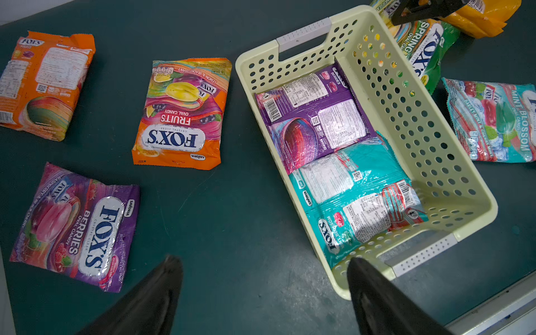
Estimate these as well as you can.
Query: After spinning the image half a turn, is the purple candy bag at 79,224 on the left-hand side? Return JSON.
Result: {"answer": "no"}
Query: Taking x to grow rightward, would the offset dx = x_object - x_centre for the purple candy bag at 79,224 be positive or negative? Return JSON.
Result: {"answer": "negative"}
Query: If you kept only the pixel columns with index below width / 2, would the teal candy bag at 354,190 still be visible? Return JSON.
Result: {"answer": "no"}
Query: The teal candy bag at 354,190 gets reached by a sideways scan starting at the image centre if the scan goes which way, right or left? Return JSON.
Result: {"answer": "right"}
